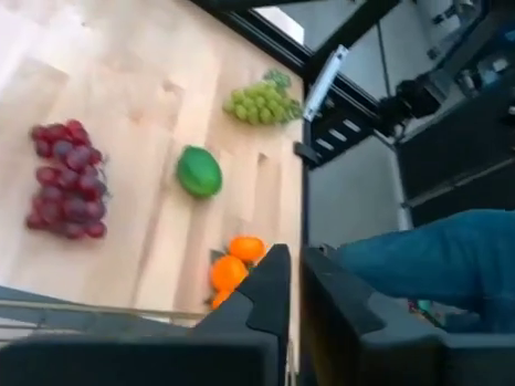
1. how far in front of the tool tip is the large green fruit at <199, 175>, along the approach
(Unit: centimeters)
32.7 centimeters
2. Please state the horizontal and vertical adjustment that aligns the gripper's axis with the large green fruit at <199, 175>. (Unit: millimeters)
left: 86 millimeters, down: 63 millimeters
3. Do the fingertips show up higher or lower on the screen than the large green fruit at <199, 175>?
lower
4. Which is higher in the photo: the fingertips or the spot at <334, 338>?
the fingertips
